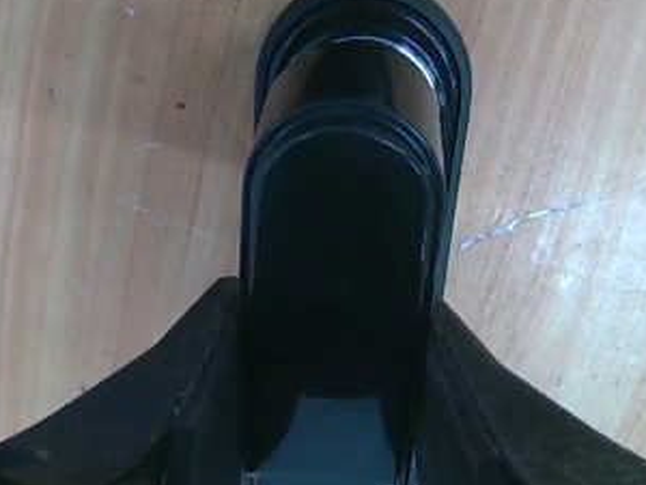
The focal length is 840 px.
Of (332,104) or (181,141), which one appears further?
(181,141)

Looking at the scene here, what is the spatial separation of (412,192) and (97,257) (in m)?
0.096

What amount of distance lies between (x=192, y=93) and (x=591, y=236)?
8.7cm

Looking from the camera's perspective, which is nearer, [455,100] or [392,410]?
[392,410]

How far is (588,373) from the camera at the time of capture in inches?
7.28

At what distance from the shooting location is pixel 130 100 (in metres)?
0.169

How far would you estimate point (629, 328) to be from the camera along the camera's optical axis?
0.180 m

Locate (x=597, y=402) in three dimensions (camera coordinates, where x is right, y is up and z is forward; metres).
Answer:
(0.061, -0.035, 0.187)

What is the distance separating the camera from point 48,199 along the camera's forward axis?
0.178 meters

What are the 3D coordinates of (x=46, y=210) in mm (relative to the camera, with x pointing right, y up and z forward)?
(-59, 7, 179)

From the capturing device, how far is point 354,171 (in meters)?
0.107

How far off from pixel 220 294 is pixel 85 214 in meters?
0.057

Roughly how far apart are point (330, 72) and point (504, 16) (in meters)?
0.055

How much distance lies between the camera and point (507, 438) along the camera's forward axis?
0.083 m

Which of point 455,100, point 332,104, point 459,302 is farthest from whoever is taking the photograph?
point 459,302

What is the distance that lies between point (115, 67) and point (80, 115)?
0.041 ft

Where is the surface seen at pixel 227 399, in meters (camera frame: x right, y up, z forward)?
(-0.011, -0.017, 0.095)

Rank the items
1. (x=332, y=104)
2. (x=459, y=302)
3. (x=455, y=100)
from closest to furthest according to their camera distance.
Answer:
(x=332, y=104) < (x=455, y=100) < (x=459, y=302)

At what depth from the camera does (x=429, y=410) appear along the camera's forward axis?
0.309 feet

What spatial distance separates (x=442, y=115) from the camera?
15.5 centimetres

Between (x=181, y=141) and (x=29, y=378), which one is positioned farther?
(x=29, y=378)

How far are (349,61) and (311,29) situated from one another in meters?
0.026

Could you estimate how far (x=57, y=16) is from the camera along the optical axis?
16.4cm
